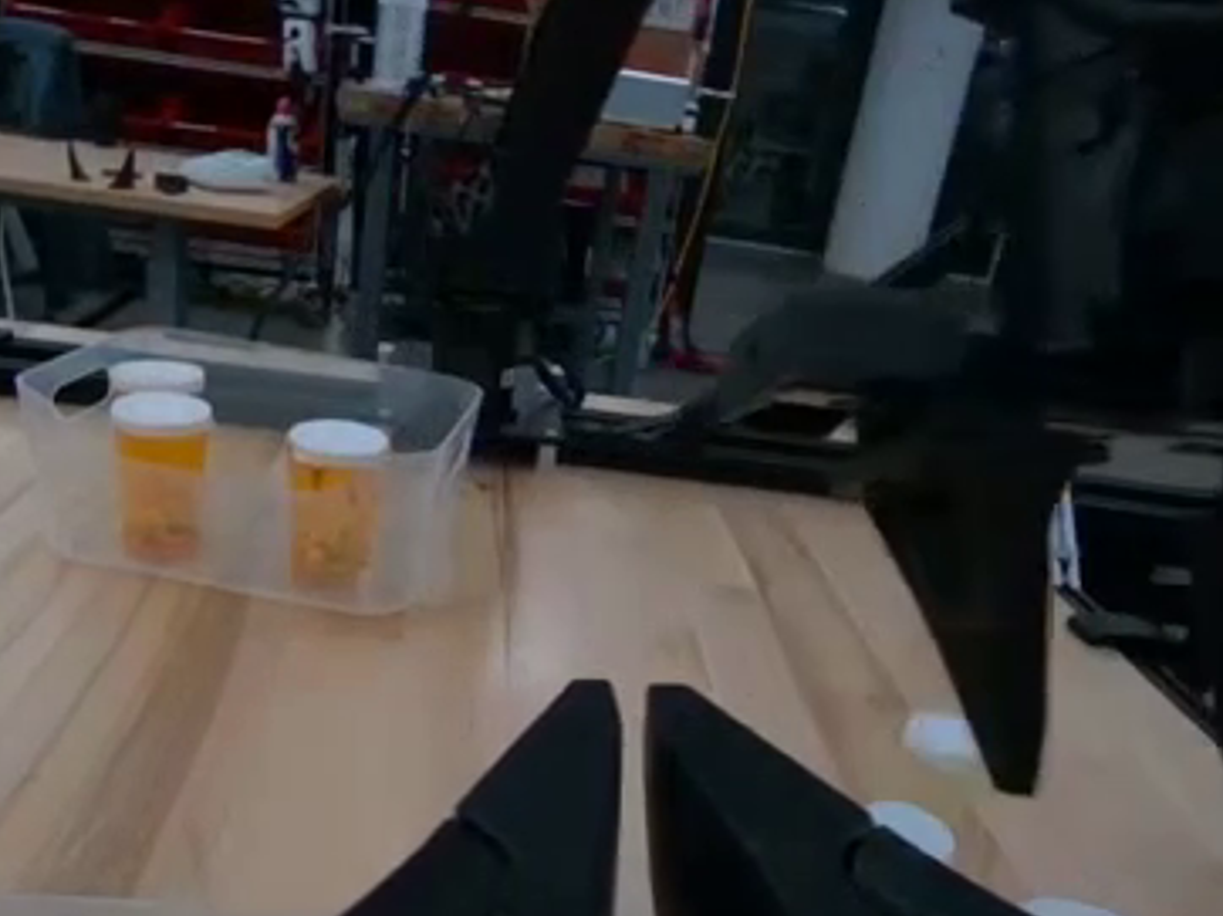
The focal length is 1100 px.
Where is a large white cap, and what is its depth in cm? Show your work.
Pixel: (332, 441)
Edges: (292, 442), (386, 442)
Size in pixels = 386 - 292 = 94 px
Actual size ~ 4.3 cm
Depth = focal length * actual size / size in pixels = 1100 * 4.3 / 94 = 50.3 cm
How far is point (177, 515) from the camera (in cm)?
51.0
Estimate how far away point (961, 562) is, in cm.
22.6
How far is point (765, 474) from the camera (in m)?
0.773
